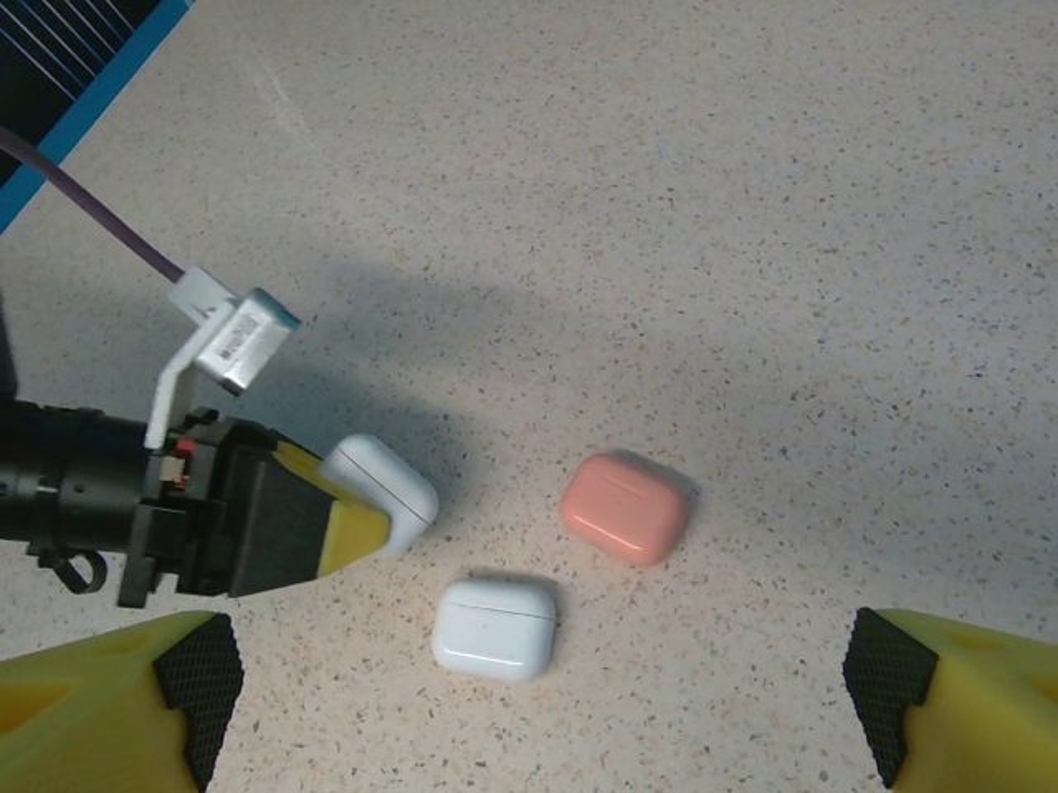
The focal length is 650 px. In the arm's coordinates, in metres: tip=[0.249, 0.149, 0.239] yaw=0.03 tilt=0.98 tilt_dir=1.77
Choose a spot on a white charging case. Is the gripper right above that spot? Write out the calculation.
White charging case: at (361, 463)
Spot straight below the gripper: (664, 718)
Offset right in the picture: about -0.131 m
Offset up in the picture: about 0.113 m
Picture right, in the arm's axes = (cos(yaw), sin(yaw)) = (cos(0.03), sin(0.03)) = (1.000, 0.030)
Picture up, in the arm's axes = (-sin(yaw), cos(yaw)) = (-0.030, 1.000)
Move = offset right * picture right + offset up * picture up = -0.131 * (1.000, 0.030) + 0.113 * (-0.030, 1.000) = (-0.134, 0.109) m
Target = tip + move = (0.249, 0.149) + (-0.134, 0.109) = (0.115, 0.258) m
Length of the move = sqrt((-0.134)^2 + 0.109^2) = 0.173 m
Lined up (within 0.02 m)? 0.173 >= 0.02, so no
